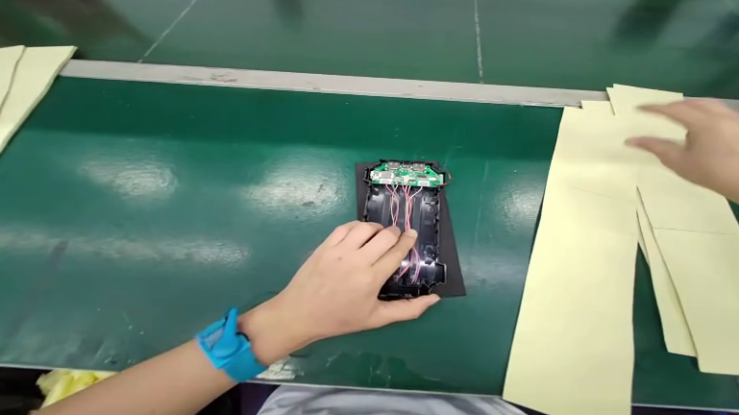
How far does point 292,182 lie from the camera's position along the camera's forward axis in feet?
1.171

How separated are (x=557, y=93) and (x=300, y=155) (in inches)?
14.91

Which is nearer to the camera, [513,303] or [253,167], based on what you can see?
[513,303]

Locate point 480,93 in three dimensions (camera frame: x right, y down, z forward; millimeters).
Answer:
(156, -211, 384)

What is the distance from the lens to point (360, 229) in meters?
0.281

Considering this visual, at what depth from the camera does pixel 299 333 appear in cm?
26.7

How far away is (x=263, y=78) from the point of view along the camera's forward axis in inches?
16.31

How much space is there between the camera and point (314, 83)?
1.338ft

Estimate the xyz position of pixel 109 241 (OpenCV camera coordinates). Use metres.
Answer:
(-0.259, 0.039, 0.347)

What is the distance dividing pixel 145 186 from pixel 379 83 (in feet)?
1.084

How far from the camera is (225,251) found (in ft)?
1.106

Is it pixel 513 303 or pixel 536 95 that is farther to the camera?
pixel 536 95

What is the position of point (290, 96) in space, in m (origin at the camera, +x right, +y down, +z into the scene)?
(-0.106, -0.195, 0.386)

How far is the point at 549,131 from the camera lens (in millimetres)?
364

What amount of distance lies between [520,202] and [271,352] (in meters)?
0.287

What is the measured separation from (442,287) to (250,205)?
225 mm

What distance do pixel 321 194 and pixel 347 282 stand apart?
0.440ft

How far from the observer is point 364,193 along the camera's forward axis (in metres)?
0.336

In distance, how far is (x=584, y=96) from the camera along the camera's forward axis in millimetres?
381

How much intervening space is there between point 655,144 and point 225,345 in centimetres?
42.3
